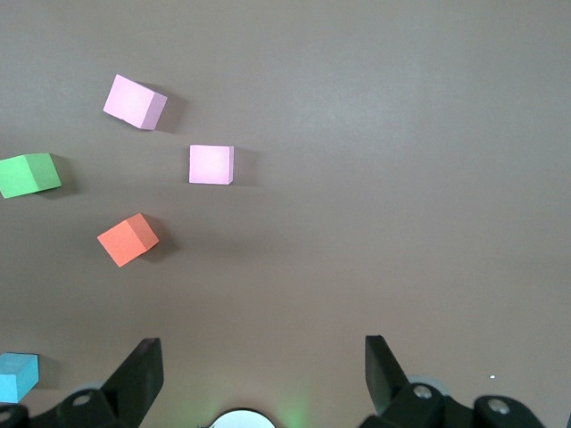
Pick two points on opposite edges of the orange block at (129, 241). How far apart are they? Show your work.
Actual size ≈ 6.0 cm
Edges: (119, 224), (138, 255)
Size in the image = √((138 − 119)² + (255 − 224)²) = 36 px
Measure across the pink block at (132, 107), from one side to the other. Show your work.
Actual size ≈ 6.0 cm
Edges: (126, 121), (142, 86)
Size in the image = √((142 − 126)² + (121 − 86)²) = 38 px
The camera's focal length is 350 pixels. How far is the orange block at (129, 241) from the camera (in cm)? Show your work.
Depth = focal length × actual size / size in the image = 350 × 6.0 / 36 = 58.3 cm
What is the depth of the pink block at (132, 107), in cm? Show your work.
Depth = focal length × actual size / size in the image = 350 × 6.0 / 38 = 55.3 cm
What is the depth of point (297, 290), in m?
0.653
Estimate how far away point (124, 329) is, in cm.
66.7
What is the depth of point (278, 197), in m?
0.616
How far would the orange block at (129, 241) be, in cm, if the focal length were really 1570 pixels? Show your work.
Depth = focal length × actual size / size in the image = 1570 × 6.0 / 36 = 261.7 cm
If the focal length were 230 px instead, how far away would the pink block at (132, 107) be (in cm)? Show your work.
Depth = focal length × actual size / size in the image = 230 × 6.0 / 38 = 36.3 cm
